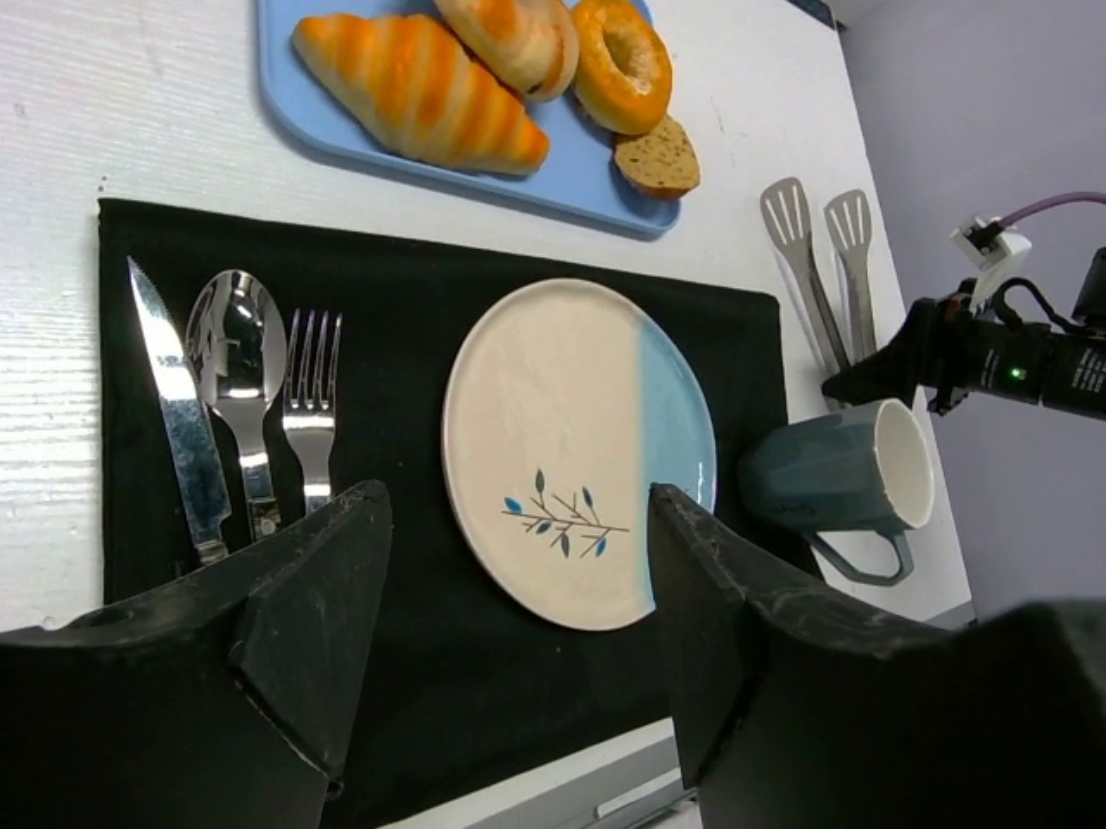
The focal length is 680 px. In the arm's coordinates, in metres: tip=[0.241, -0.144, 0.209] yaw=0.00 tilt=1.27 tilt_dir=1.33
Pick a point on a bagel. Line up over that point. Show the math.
Bagel: at (624, 73)
Where the gripper would land: (268, 560)
Offset right in the picture ≈ 0.191 m
Offset up in the picture ≈ 0.350 m
Picture right, in the arm's axes = (cos(yaw), sin(yaw)) = (cos(0.00), sin(0.00)) = (1.000, 0.000)
Picture up, in the arm's axes = (-sin(yaw), cos(yaw)) = (0.000, 1.000)
Move = offset right * picture right + offset up * picture up = 0.191 * (1.000, 0.000) + 0.350 * (0.000, 1.000) = (0.191, 0.350) m
Goal = tip + move = (0.241, -0.144) + (0.191, 0.350) = (0.432, 0.206) m
Distance to move = sqrt(0.191^2 + 0.350^2) = 0.399 m
Lined up already (within 0.02 m)? 0.399 >= 0.02, so no
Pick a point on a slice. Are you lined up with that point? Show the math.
Slice: at (659, 163)
Where the gripper would land: (268, 560)
Offset right in the picture ≈ 0.230 m
Offset up in the picture ≈ 0.296 m
Picture right, in the arm's axes = (cos(yaw), sin(yaw)) = (cos(0.00), sin(0.00)) = (1.000, 0.000)
Picture up, in the arm's axes = (-sin(yaw), cos(yaw)) = (0.000, 1.000)
Move = offset right * picture right + offset up * picture up = 0.230 * (1.000, 0.000) + 0.296 * (0.000, 1.000) = (0.230, 0.296) m
Goal = tip + move = (0.241, -0.144) + (0.230, 0.296) = (0.471, 0.152) m
Distance to move = sqrt(0.230^2 + 0.296^2) = 0.375 m
Lined up (within 0.02 m)? 0.375 >= 0.02, so no
